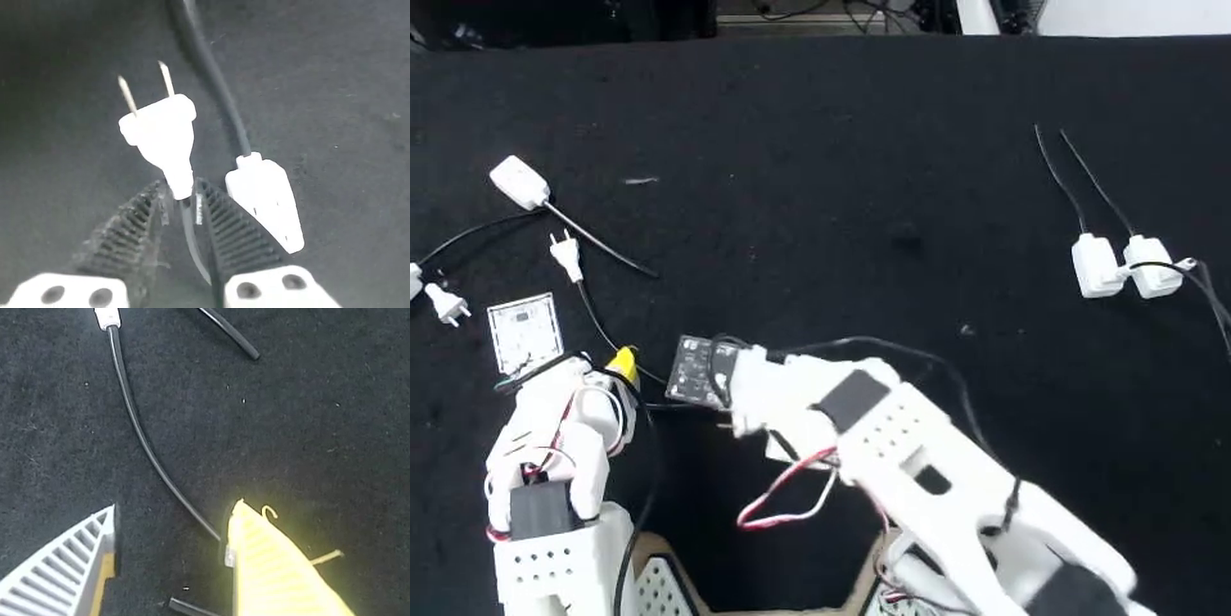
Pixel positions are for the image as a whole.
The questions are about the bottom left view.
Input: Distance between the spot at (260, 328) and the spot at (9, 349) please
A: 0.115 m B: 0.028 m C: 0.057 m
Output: A
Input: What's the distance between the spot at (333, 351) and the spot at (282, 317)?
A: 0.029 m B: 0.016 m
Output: A
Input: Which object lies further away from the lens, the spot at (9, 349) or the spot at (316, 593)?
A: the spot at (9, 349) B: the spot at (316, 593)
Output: A
